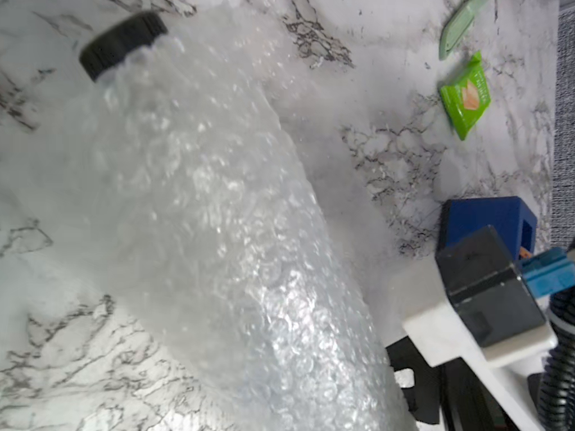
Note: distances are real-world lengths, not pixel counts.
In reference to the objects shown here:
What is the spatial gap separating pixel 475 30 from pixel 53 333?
456 millimetres

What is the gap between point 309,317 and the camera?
0.12m

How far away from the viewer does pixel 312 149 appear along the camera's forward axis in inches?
9.45

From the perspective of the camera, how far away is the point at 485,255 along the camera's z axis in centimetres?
12.2

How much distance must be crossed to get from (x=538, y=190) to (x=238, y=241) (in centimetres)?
60.6

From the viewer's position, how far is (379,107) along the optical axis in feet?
0.96

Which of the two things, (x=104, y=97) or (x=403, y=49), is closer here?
(x=104, y=97)

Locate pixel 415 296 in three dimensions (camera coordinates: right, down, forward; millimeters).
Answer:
(45, 27, 130)

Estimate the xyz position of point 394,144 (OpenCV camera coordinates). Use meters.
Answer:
(0.086, -0.052, 0.304)

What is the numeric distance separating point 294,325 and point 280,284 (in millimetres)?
16

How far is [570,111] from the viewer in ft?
2.22

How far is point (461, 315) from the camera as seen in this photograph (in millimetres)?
124

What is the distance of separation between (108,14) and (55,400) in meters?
0.14

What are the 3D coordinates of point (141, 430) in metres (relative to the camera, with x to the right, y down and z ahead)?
(-0.064, 0.090, 0.161)

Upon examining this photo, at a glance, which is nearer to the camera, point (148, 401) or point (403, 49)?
point (148, 401)

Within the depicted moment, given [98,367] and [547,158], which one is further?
[547,158]

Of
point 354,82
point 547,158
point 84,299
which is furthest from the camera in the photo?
point 547,158

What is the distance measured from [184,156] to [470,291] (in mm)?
96

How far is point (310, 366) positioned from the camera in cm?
12.8

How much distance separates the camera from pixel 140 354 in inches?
6.43

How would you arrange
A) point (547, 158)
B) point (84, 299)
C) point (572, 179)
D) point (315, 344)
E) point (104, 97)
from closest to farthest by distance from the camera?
point (104, 97) → point (315, 344) → point (84, 299) → point (547, 158) → point (572, 179)

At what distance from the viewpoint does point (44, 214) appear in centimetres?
14.2

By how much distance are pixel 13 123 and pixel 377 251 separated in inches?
9.11
